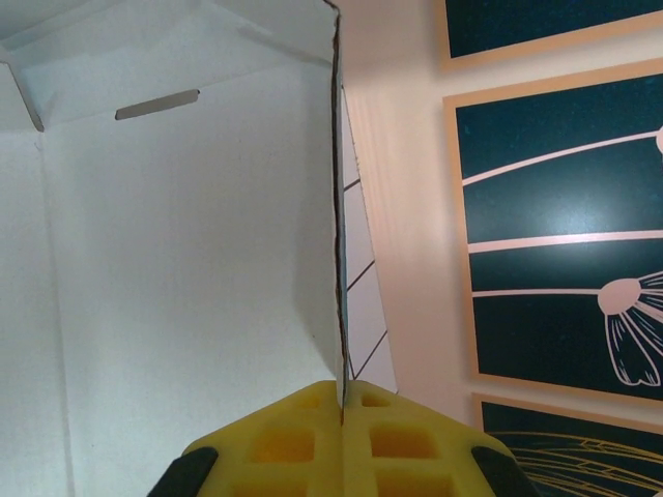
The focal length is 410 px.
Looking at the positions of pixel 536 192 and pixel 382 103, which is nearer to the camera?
pixel 536 192

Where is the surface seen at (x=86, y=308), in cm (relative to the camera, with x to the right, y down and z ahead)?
(-12.4, 2.8, 20.6)

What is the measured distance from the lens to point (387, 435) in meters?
0.070

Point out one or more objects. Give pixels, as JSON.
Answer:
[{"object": "paper box", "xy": [186, 259]}]

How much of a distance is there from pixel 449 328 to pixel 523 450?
18.8 centimetres

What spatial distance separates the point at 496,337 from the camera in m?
0.459

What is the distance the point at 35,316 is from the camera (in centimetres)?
18.3

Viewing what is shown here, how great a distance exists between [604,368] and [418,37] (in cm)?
37.7

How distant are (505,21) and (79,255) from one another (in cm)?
35.9

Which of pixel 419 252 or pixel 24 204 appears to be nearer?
pixel 24 204

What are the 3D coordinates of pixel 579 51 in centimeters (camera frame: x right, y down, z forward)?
(19.8, -16.0, 32.2)

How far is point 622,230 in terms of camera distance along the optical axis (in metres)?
0.358

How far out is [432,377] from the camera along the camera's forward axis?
0.527 meters

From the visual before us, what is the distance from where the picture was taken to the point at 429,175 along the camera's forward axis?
1.379 feet

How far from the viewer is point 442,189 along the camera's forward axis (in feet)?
1.378

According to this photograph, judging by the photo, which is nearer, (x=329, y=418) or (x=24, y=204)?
(x=329, y=418)

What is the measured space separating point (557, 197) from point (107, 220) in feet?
1.194

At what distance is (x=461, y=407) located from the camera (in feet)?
1.719
